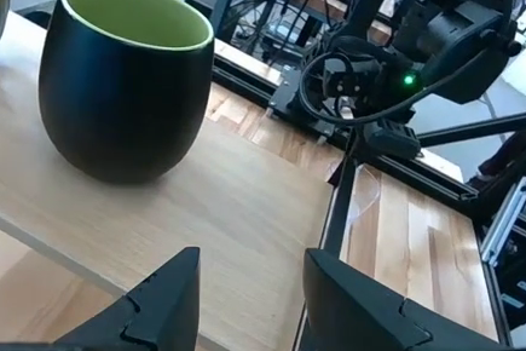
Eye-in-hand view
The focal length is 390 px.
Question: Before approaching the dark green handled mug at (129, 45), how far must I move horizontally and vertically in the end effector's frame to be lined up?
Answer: Move the gripper 0.06 metres left and 0.06 metres up.

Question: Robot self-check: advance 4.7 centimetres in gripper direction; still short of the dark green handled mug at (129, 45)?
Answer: yes

